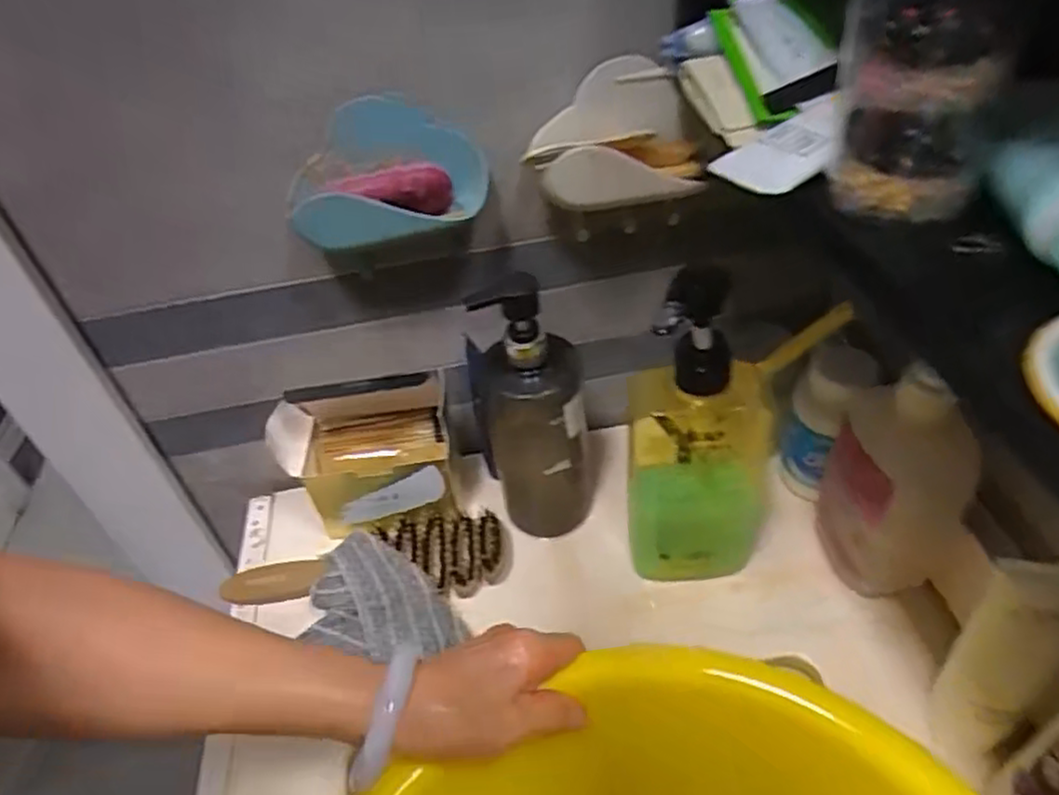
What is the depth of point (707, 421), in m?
0.42
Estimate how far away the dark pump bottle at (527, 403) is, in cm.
47.4
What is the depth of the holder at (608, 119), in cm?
42.9
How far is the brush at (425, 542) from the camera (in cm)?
52.5
